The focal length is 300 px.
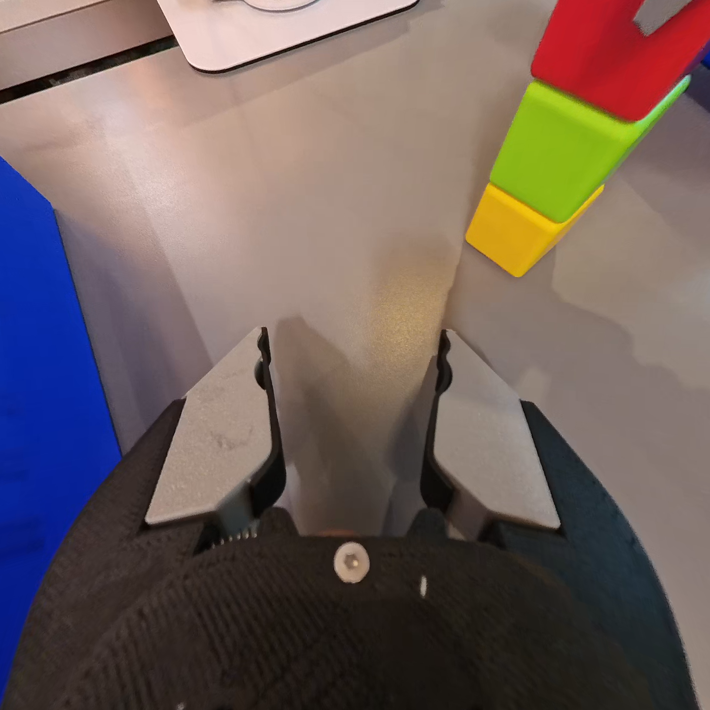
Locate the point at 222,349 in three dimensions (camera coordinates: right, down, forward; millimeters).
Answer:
(-75, -3, 169)

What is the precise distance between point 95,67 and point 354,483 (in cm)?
41.3

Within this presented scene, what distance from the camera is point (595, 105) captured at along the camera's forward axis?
0.10 meters

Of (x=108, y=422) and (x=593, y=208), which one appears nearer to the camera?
(x=108, y=422)

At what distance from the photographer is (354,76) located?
0.24 m

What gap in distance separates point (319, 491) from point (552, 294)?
0.549 feet

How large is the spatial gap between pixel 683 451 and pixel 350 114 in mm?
294

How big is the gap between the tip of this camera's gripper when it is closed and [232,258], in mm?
98

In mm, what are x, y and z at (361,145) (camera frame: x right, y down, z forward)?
(5, -153, 217)

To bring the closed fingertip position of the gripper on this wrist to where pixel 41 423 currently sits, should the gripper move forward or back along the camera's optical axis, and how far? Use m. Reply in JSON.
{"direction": "back", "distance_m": 0.039}

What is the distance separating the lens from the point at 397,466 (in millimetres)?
145

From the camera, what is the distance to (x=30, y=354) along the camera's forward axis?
12.4cm

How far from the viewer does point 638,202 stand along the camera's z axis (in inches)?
7.47

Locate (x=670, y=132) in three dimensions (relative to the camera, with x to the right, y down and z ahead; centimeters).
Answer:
(22.0, -15.5, 20.8)

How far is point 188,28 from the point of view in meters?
0.27

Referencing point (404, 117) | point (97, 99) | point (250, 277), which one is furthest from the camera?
point (97, 99)

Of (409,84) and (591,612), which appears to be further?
(409,84)

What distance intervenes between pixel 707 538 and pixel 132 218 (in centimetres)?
35.9

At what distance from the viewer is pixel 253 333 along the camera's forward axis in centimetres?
12.2

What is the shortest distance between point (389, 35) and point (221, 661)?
38.9 cm

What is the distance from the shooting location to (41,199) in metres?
0.20

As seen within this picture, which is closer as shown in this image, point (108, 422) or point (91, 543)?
point (91, 543)

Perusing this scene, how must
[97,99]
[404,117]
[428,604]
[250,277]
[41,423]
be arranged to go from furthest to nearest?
[97,99] → [404,117] → [250,277] → [41,423] → [428,604]

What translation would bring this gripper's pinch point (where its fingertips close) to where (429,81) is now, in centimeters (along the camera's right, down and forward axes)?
(5.9, -20.2, 8.4)

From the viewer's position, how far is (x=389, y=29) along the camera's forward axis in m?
0.26

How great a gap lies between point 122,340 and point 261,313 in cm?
8.2

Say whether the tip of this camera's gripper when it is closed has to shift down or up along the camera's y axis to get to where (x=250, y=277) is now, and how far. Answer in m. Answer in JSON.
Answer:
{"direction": "up", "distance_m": 0.033}
